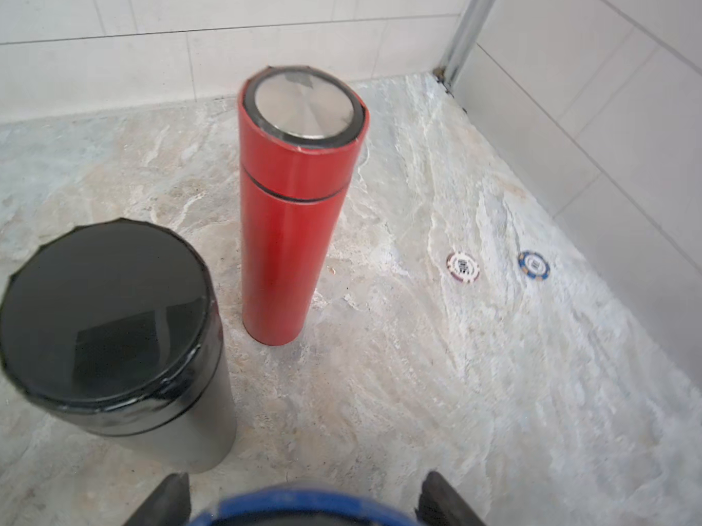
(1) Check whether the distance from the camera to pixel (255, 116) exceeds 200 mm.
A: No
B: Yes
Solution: A
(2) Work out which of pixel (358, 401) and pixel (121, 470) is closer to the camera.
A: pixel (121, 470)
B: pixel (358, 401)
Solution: A
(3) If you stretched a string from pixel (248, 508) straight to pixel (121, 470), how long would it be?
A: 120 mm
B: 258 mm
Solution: B
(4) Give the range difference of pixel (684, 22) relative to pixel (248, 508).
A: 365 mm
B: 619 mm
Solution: A
